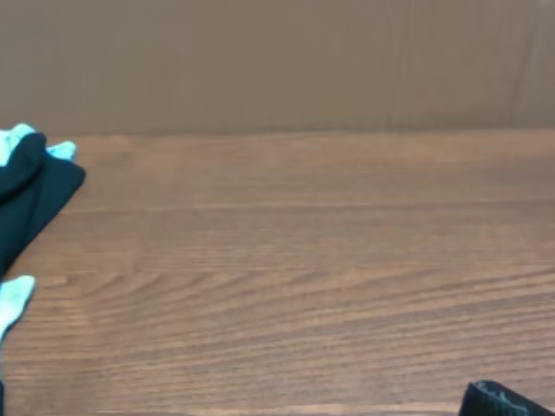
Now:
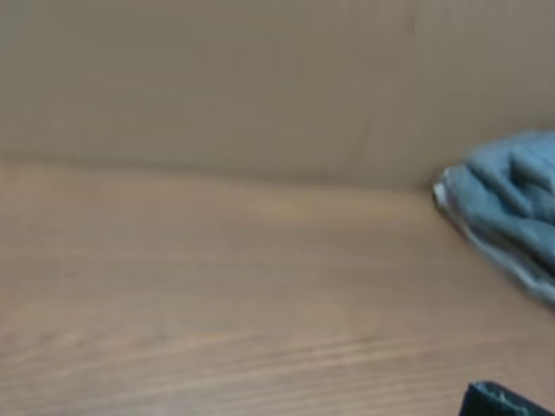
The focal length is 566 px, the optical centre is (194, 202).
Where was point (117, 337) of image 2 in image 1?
[272, 275]
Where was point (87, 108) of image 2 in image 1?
[216, 73]
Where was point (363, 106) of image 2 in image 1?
[519, 33]
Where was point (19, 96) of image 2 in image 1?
[150, 68]
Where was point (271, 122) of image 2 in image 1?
[412, 64]
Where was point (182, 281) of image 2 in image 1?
[336, 223]
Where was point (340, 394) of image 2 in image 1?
[543, 322]
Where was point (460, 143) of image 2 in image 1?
out of view
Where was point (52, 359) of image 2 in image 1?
[207, 296]
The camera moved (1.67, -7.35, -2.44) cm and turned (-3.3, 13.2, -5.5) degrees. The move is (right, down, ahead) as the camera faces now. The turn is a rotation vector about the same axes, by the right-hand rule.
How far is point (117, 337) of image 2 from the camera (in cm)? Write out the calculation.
Same point in image 1: (272, 275)
Lens distortion: small
With the camera's turn undone = (272, 275) rotated by (3.3, -13.2, 5.5) degrees = (135, 243)
Parallax in y = 243 - 337 = -94 px
Pixels from centre = 243 - 202 = 41 px
Depth = (focal length × move down - pixels from centre × move ahead) / parallax = (566 × (-7.35) - 41 × (-2.44)) / (-94) = (-4160.1 - (-100.04)) / (-94) = -4060.06 / (-94) = 43.2 cm
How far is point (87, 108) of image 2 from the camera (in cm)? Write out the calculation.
Same point in image 1: (216, 73)
Lens distortion: small
With the camera's turn undone = (216, 73) rotated by (3.3, -13.2, 5.5) degrees = (98, 32)
Parallax in y = 32 - 108 = -76 px
Pixels from centre = 32 - 202 = -170 px
Depth = (focal length × move down - pixels from centre × move ahead) / parallax = (566 × (-7.35) - (-170) × (-2.44)) / (-76) = (-4160.1 - 414.8) / (-76) = -4574.9 / (-76) = 60.2 cm
